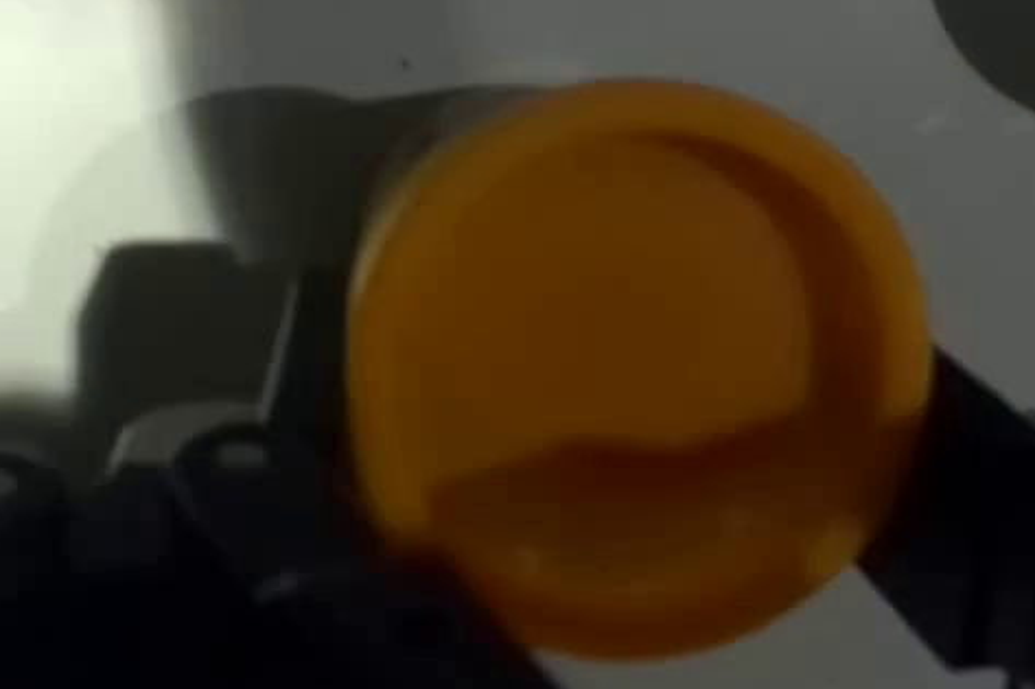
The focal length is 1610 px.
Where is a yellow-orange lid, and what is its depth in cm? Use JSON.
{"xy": [635, 292], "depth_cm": 14.5}
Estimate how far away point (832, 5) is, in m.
0.191
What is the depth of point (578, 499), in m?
0.145
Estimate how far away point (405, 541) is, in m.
0.140
